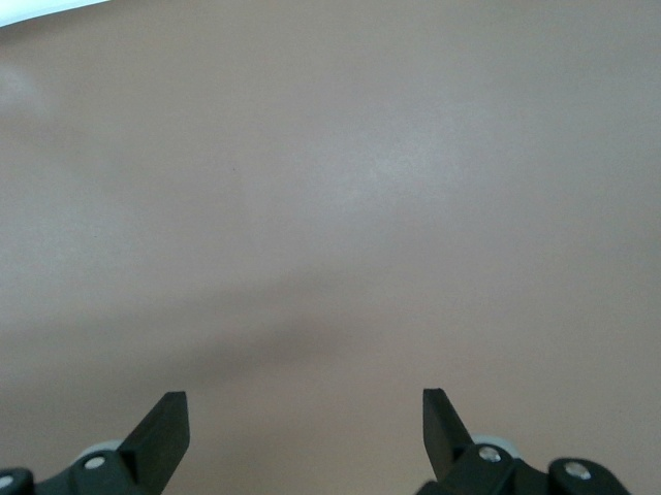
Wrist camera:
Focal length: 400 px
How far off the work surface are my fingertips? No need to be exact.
47 cm
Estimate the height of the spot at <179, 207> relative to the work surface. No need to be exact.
0 cm
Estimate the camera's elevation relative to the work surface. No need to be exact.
63 cm
